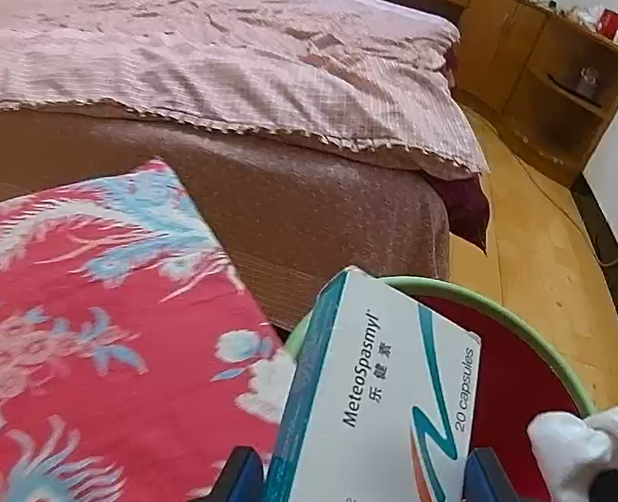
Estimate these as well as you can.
When you look at this photo, can you tell me which of the two, the surface at x=604, y=70 or the medicine box at x=374, y=482, is positioned farther away from the camera that took it? The surface at x=604, y=70.
When you look at this photo, can you tell me which of the two, the surface at x=518, y=153 or the floral tablecloth at x=51, y=366, is positioned farther away from the camera that took it? The surface at x=518, y=153.
When you look at this photo, can you tell me which of the two, the surface at x=137, y=120 or the surface at x=466, y=382, is positioned farther away from the camera that took it? The surface at x=137, y=120.
When you look at this photo, can you tell me which of the two, the surface at x=74, y=341 or the surface at x=521, y=25, is positioned farther away from the camera that took it? The surface at x=521, y=25.
Camera distance of the surface at x=41, y=343? Roughly 0.236 meters.
Say how far the floral tablecloth at x=51, y=366 is from the medicine box at x=374, y=482. Roughly 0.203 meters.
